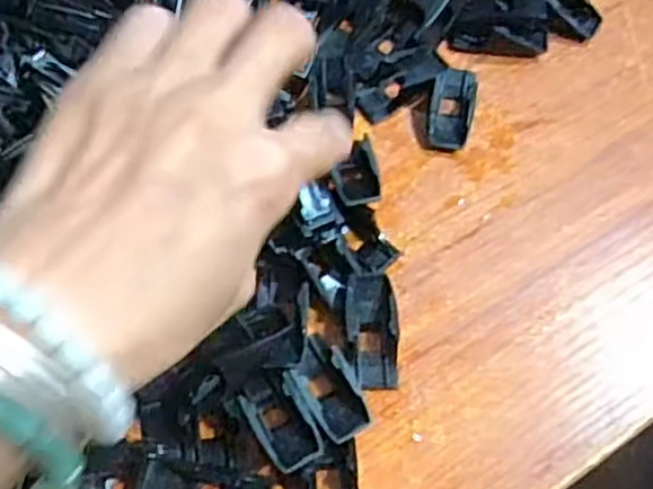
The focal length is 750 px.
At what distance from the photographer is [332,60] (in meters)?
0.325

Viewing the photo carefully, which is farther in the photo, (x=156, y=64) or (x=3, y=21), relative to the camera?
(x=3, y=21)

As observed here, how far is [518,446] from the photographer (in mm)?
260

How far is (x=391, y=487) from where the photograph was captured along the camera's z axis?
254 millimetres

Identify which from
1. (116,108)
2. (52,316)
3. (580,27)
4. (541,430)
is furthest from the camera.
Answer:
(580,27)

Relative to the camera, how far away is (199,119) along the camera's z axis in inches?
7.66

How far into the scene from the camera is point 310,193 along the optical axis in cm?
26.9

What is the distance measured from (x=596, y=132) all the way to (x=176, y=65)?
7.59 inches

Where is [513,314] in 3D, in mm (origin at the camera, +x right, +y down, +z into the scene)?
(70, 26, 281)

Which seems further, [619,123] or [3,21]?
[619,123]

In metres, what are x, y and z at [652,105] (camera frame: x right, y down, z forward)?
(0.144, -0.061, 0.327)

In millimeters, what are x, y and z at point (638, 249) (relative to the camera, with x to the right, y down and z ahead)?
(124, 2, 295)

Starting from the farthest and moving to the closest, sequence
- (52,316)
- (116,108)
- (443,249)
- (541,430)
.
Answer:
(443,249) → (541,430) → (116,108) → (52,316)

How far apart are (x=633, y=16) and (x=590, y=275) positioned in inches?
5.53

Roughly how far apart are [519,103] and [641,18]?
0.267 feet

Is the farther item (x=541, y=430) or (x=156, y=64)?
(x=541, y=430)

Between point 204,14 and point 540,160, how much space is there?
0.528 feet

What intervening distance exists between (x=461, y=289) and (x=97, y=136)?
15.0 centimetres

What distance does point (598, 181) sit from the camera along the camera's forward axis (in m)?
0.307

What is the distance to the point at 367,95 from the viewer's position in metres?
0.321

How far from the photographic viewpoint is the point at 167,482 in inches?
9.60

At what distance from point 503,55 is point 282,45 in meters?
0.154

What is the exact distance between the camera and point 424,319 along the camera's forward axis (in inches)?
11.05
